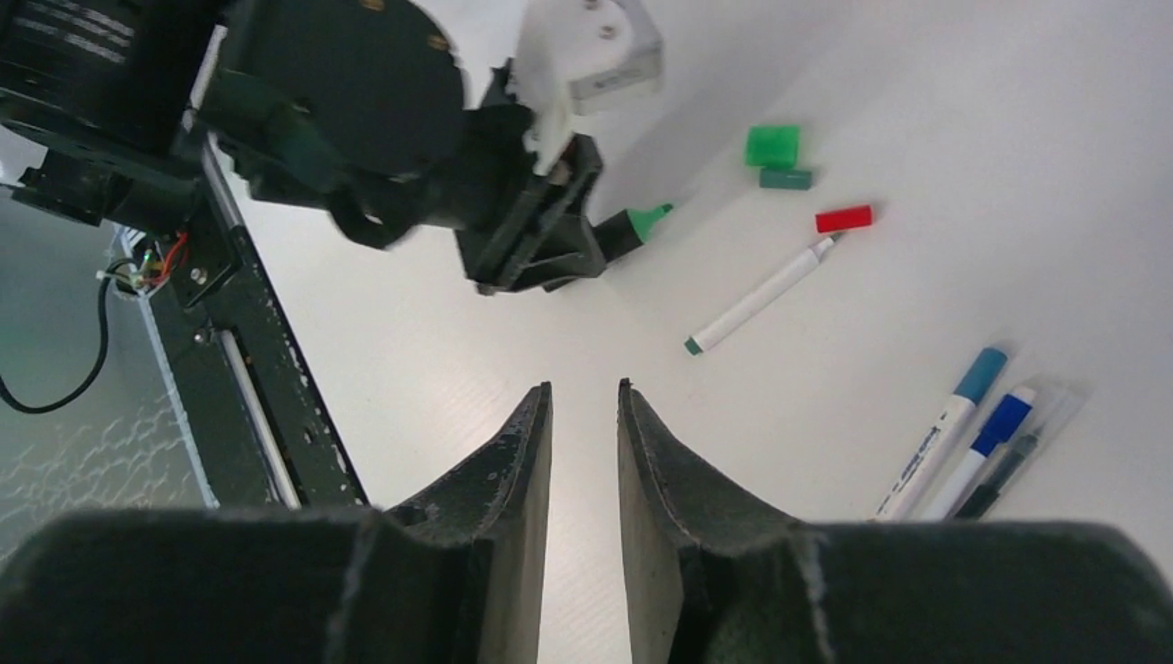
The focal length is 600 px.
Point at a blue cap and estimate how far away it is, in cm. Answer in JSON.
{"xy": [980, 379], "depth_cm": 30.5}
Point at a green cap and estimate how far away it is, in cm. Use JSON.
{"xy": [771, 144], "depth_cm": 36.7}
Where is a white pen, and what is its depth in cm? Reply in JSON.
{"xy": [808, 259], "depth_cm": 34.8}
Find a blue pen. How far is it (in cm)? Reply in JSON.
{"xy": [1016, 404], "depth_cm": 29.4}
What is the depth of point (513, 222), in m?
0.286
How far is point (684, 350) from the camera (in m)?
0.371
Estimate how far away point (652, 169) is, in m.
0.405
